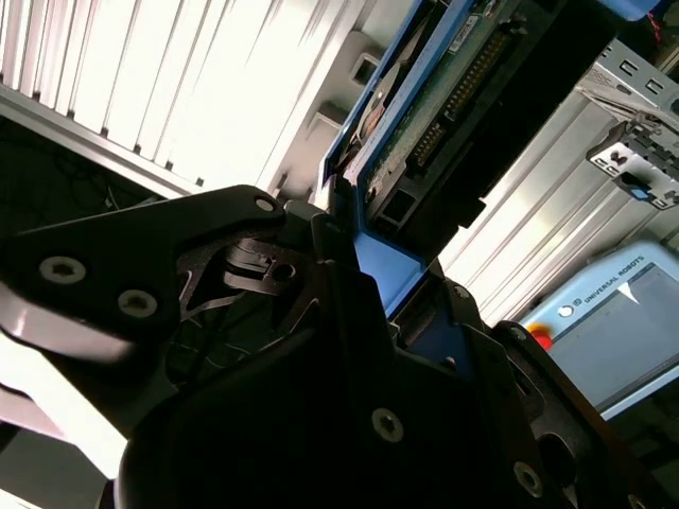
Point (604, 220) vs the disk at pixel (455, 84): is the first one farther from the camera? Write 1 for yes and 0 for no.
1

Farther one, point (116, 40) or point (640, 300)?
Point (640, 300) is deeper.

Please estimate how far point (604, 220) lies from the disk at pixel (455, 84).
Somewhere around 47.1 cm.

